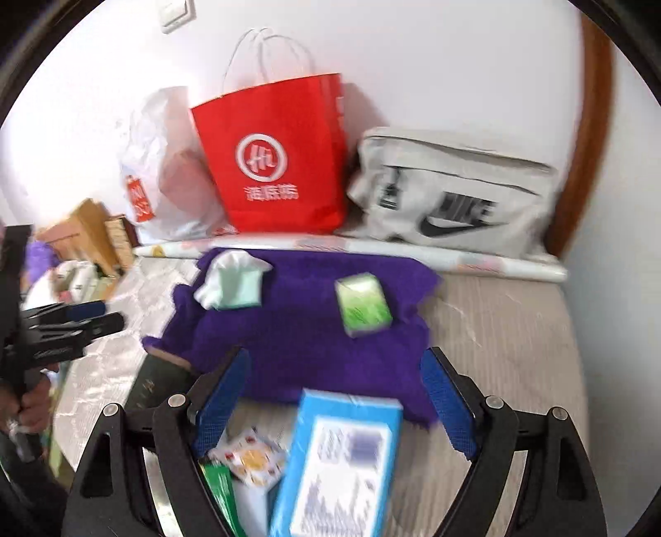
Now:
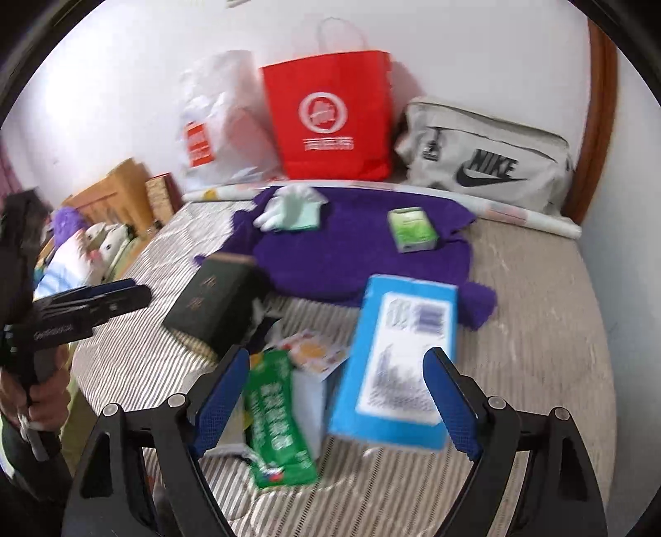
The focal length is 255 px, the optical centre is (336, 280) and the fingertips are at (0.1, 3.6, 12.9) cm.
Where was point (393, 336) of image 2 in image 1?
[323, 469]
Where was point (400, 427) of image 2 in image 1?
out of view
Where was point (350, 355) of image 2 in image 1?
[286, 476]
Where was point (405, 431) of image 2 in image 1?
out of view
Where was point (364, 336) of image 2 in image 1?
[296, 461]
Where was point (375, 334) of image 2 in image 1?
[306, 463]
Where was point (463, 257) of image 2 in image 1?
[420, 342]
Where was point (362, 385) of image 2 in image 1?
[294, 513]
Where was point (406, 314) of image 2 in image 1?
[338, 446]
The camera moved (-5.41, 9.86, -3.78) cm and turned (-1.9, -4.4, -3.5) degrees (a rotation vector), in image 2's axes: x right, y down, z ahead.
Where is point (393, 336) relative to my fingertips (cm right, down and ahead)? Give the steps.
Same point in image 1: (323, 469)
Lens distortion: too large to triangulate
Depth by eye ≈ 20.9 cm
Right of the camera ≈ 4.9 cm
Down from the camera ≈ 4.7 cm
Offset = (right, down, depth) − fingertips = (4.9, 4.7, 20.9) − (0.1, 3.6, 12.9) = (4.8, 1.1, 8.0) cm
Would closing now pinch that exact spot? no
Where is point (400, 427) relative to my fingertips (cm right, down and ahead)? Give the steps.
Same point in image 1: out of view, so can't triangulate
Depth by eye ≈ 15.8 cm
Right of the camera ≈ 4.6 cm
Down from the camera ≈ 10.6 cm
Offset = (right, down, depth) − fingertips = (4.6, 10.6, 15.8) − (0.1, 3.6, 12.9) = (4.5, 7.0, 2.9) cm
Would closing now pinch that exact spot? no
